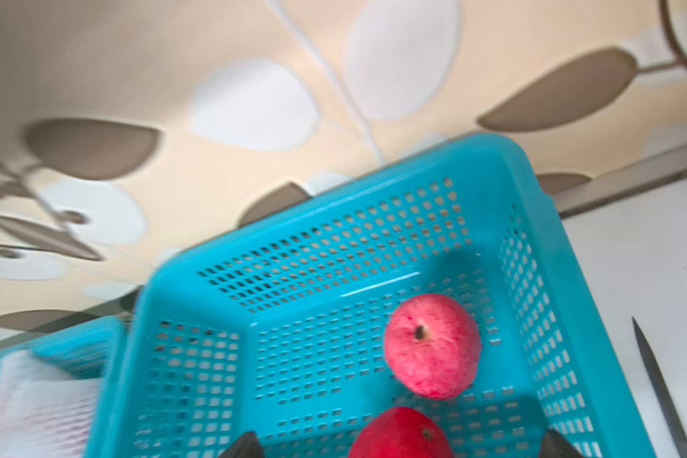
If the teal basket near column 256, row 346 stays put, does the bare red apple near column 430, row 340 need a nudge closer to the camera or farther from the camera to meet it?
Farther
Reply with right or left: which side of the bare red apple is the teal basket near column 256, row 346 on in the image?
Left
